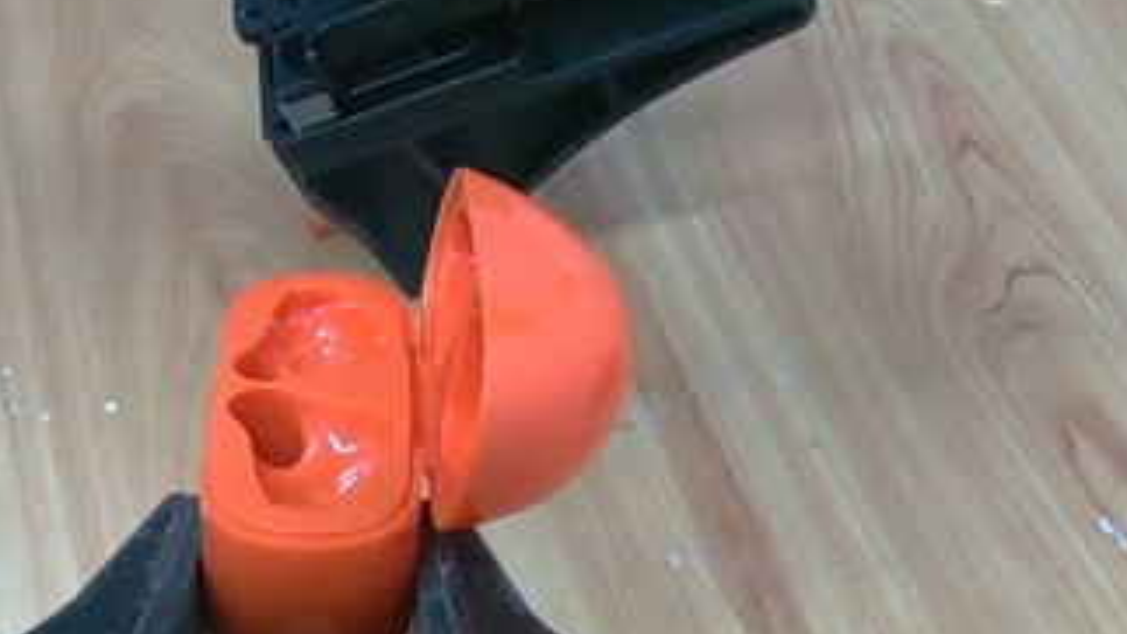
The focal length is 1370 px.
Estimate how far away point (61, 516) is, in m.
0.297
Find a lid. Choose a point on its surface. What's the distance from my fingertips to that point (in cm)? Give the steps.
Where the fingertips would meet: pixel (315, 535), depth ≈ 14.9 cm
Lid: pixel (530, 331), depth ≈ 11.8 cm
Ahead = object depth − fingertip depth = 11.8 − 14.9 = -3.1 cm
Right of the fingertips ≈ 2.0 cm
Down from the fingertips ≈ -2.2 cm
Total distance = √(ahead² + right² + down²) = √((-3.1)² + 2.0² + (-2.2)²) = 4.3 cm
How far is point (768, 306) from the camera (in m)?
0.335
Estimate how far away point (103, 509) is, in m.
0.299
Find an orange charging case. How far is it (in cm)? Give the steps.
Pixel: (358, 408)
Opposite edges: (208, 584), (564, 228)
Apparent span = √((564 − 208)² + (584 − 228)²) = 503 px
Real span ≈ 4.6 cm
Distance = focal length × real span / apparent span = 1370 × 4.6 / 503 = 12.5 cm
